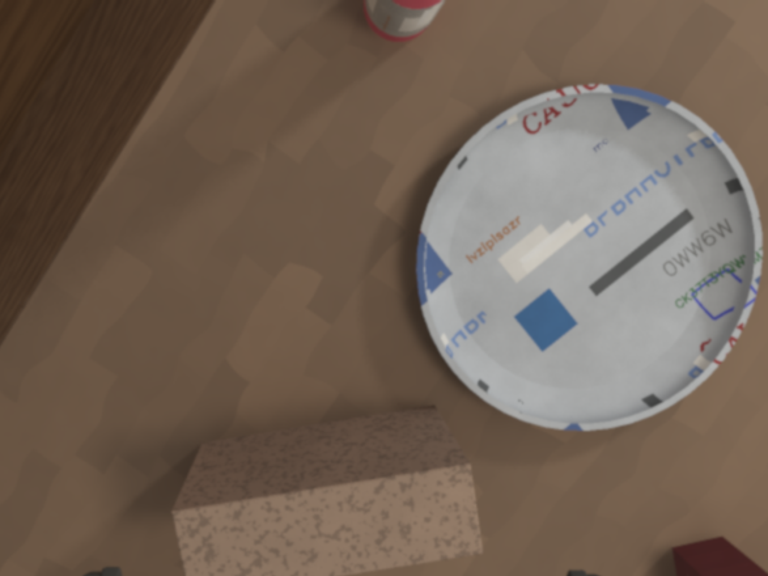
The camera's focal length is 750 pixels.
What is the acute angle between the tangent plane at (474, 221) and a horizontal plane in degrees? 0
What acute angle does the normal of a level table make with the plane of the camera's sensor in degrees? 81
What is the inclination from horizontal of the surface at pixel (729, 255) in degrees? 30
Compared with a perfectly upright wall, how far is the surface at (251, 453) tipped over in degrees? 0
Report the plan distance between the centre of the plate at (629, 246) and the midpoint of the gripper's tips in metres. 0.164
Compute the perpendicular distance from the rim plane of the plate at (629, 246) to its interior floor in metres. 0.017
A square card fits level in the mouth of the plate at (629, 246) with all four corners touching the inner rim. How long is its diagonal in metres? 0.199
